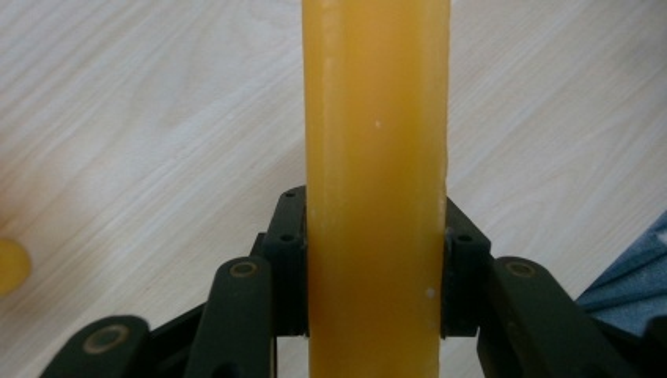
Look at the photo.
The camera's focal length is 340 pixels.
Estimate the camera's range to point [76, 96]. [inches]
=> From the lens, point [76, 96] is about 6.9 inches away.
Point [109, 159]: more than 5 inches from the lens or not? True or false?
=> true
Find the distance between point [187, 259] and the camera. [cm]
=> Along the camera's viewing axis, point [187, 259] is 18.6 centimetres out.
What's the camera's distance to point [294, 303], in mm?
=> Along the camera's viewing axis, point [294, 303] is 79 millimetres out.
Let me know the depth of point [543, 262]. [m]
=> The depth of point [543, 262] is 0.224 metres.
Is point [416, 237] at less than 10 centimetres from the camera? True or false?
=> true
